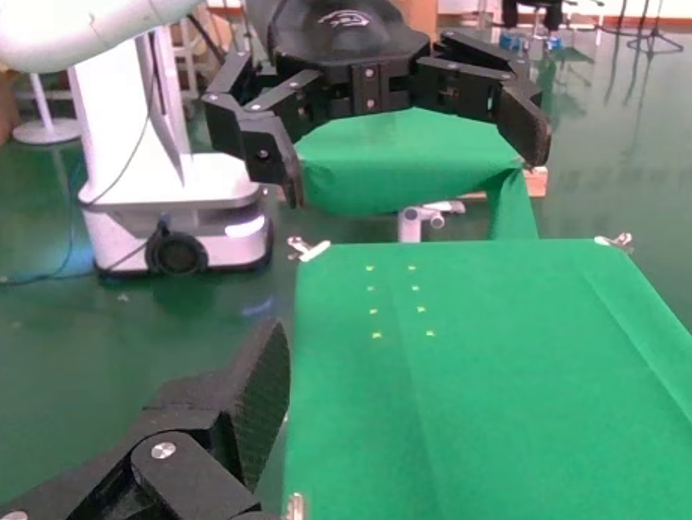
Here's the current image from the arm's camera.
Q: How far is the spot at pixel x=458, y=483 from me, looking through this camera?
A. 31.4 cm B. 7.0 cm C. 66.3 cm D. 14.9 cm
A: C
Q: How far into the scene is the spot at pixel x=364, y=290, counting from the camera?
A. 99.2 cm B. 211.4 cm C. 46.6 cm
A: A
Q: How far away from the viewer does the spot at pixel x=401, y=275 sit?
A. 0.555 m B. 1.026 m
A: B
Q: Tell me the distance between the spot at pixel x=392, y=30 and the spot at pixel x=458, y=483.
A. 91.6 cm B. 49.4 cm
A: B
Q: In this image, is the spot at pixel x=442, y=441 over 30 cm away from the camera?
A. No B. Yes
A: B
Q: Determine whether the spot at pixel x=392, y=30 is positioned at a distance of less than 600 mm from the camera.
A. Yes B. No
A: A
